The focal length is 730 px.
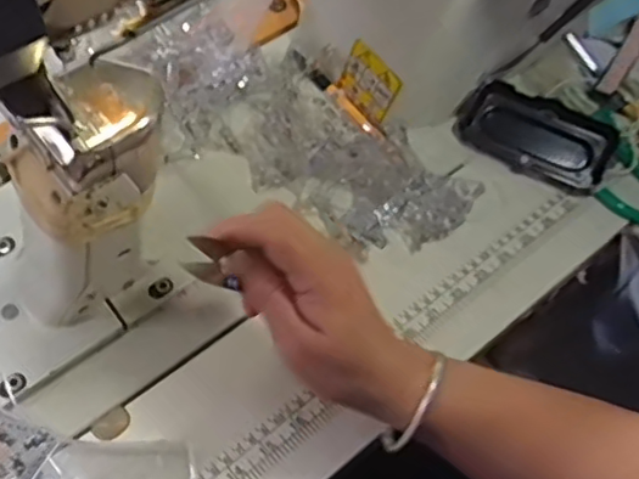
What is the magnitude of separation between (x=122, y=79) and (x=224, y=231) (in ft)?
0.294

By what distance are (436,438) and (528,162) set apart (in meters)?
0.274

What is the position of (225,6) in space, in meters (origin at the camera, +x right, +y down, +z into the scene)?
(-0.076, -0.186, 0.582)

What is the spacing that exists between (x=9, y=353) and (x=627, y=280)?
0.472 metres

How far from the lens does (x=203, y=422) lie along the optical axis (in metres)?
0.462

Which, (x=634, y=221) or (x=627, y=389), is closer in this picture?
(x=634, y=221)

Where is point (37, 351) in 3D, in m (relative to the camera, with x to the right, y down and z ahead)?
(-0.179, 0.071, 0.441)

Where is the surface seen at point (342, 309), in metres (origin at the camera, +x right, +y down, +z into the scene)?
(0.011, 0.036, 0.375)

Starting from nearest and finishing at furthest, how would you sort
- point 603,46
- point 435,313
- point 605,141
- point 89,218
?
point 89,218, point 435,313, point 605,141, point 603,46

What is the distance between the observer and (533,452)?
15.54 inches

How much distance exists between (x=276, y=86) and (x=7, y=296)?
258 mm

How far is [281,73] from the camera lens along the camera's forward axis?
575mm

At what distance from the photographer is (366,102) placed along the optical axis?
581 millimetres

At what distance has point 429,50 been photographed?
1.862 ft

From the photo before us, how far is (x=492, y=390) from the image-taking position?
1.340 ft

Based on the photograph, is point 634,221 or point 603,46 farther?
point 603,46

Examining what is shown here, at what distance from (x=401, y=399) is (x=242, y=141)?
0.257 meters

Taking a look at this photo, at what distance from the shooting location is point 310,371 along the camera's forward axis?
370 millimetres

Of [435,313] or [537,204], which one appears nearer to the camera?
[435,313]

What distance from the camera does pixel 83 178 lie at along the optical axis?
1.099 ft

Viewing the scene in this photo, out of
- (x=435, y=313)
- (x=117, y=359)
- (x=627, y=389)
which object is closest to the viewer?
(x=117, y=359)

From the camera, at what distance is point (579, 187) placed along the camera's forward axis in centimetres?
58.6

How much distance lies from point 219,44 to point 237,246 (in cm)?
24.6
